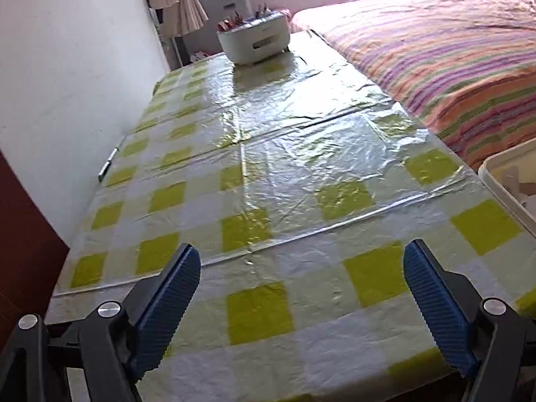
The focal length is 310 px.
how big is the grey-white caddy located at x=254, y=39 lengthwise
I need it in metres. Format: JSON
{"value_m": 0.201}
Which one is more distant from the lens: the table located at x=282, y=203 or the grey-white caddy located at x=254, y=39? Format: JSON
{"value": "grey-white caddy"}
Give an estimate of the distance between the grey-white caddy located at x=254, y=39 and the table located at x=282, y=203. I need it in metres. Format: JSON
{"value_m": 0.626}
